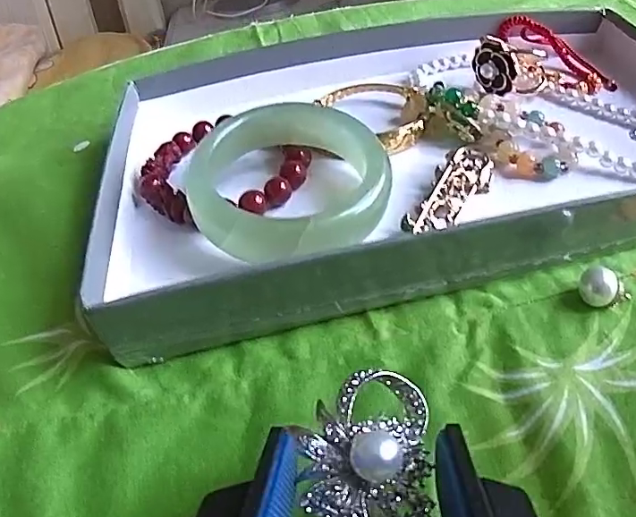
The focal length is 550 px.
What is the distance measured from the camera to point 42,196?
26.6 centimetres

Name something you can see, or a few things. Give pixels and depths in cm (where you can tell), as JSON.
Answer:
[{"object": "silver flower brooch", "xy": [374, 468], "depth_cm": 10.6}, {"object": "box", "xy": [369, 298], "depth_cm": 17.5}, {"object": "jade bangle", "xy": [291, 195]}]

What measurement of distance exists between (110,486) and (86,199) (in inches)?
6.10

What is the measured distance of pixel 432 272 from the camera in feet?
0.566

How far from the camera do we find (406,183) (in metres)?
0.225

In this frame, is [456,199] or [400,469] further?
[456,199]

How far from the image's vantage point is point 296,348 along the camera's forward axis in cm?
17.6

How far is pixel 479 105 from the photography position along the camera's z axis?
0.239 m

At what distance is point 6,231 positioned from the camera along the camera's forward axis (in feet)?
0.824

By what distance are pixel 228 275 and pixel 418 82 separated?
6.95 inches

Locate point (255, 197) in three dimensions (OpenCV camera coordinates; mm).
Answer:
(-25, -24, 215)

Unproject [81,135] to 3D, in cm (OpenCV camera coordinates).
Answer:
(-14.4, -7.7, 30.9)

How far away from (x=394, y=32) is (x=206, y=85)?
107 millimetres

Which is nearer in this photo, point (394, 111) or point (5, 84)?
point (394, 111)

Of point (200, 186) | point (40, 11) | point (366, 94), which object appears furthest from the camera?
point (40, 11)

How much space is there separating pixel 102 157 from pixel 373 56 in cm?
15.8

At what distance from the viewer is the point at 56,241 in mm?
236

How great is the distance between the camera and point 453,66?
0.970 feet
